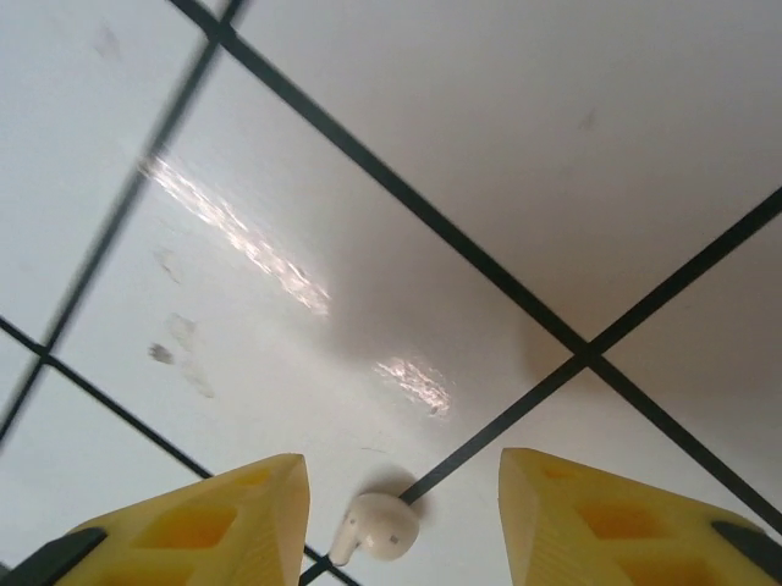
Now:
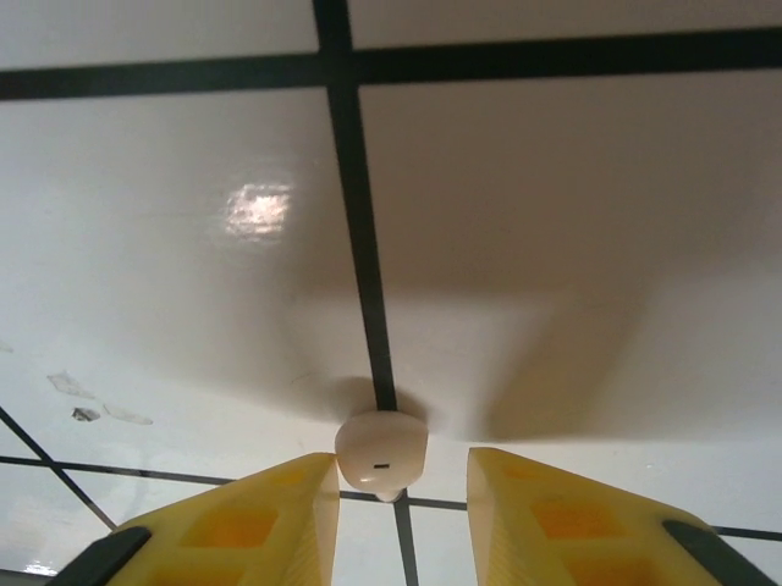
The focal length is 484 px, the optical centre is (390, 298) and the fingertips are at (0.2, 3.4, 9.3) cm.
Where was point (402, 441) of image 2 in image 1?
[404, 526]
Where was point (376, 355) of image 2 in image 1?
[434, 473]
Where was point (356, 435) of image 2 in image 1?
[381, 507]
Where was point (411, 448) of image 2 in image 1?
[408, 538]
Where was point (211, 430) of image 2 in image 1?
[253, 434]
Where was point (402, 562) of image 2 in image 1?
out of view
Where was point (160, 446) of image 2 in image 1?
[202, 424]
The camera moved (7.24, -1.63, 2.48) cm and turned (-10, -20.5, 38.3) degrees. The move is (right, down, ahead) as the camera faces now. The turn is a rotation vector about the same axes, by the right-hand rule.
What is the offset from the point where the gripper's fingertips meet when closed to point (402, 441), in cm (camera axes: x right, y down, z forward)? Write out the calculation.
Same point in image 1: (404, 526)
Lens distortion: small
With the camera's turn undone = (404, 526) rotated by (10, 20.5, -38.3) degrees = (694, 338)
Shift in x = 694 - 402 = 292 px
Pixels from centre = 694 - 390 = 304 px
Depth = (focal length · move right - pixels from centre · move ahead) / shift = (484 · 7.24 - 304 · 2.48) / 292 = (3504.16 - 753.92) / 292 = 2750.24 / 292 = 9.4 cm
Right of the camera = (x - centre x) · depth / focal length = (402 - 390) · 9.4 / 484 = 0.2 cm
Down from the camera = (y - centre y) · depth / focal length = (441 - 298) · 9.4 / 484 = 2.8 cm
Offset = (right, down, depth) - fingertips = (0.2, 2.8, 9.4) - (0.2, 3.4, 9.3) = (0.0, -0.6, 0.1) cm
Between the fingers? yes
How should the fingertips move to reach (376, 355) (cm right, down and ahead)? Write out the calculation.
Same point in image 1: (434, 473)
Lens distortion: small
With the camera's turn undone = (434, 473) rotated by (10, 20.5, -38.3) degrees = (690, 275)
Shift in x = 690 - 376 = 314 px
Pixels from centre = 690 - 390 = 300 px
Depth = (focal length · move right - pixels from centre · move ahead) / shift = (484 · 7.24 - 300 · 2.48) / 314 = (3504.16 - 744) / 314 = 2760.16 / 314 = 8.8 cm
Right of the camera = (x - centre x) · depth / focal length = (376 - 390) · 8.8 / 484 = -0.3 cm
Down from the camera = (y - centre y) · depth / focal length = (355 - 298) · 8.8 / 484 = 1.0 cm
Offset = (right, down, depth) - fingertips = (-0.3, 1.0, 8.8) - (0.2, 3.4, 9.3) = (-0.5, -2.4, -0.5) cm
Between the fingers? no
